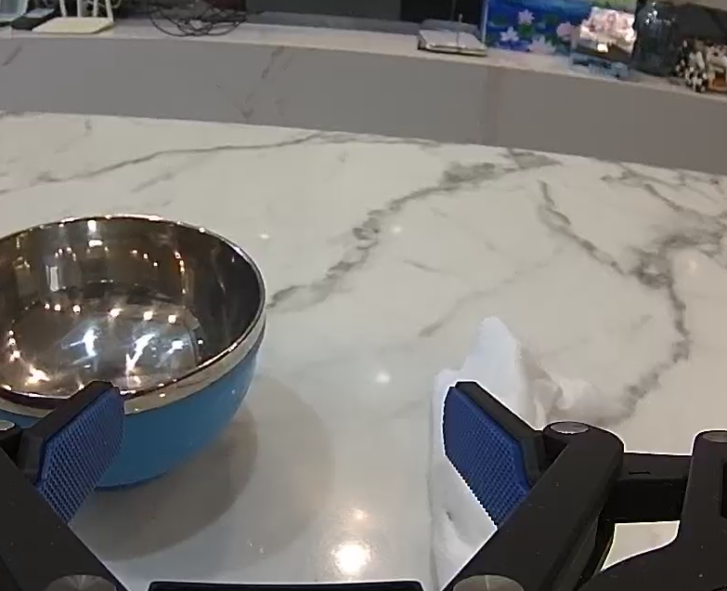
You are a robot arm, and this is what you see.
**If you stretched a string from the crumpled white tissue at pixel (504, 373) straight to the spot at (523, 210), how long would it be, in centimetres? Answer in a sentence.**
The spot at (523, 210) lies at a distance from the crumpled white tissue at pixel (504, 373) of about 26.2 centimetres.

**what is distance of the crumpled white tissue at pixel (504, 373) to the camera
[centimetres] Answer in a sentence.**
Along the camera's viewing axis, the crumpled white tissue at pixel (504, 373) is 26.9 centimetres out.

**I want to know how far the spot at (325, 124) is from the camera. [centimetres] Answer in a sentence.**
Seen from the camera, the spot at (325, 124) lies at a depth of 151.9 centimetres.

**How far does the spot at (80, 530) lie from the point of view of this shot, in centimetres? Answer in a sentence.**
In this image, the depth of the spot at (80, 530) is roughly 22.6 centimetres.

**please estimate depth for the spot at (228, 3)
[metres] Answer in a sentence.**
The spot at (228, 3) is at a depth of 1.654 metres.

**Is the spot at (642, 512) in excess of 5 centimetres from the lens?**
yes

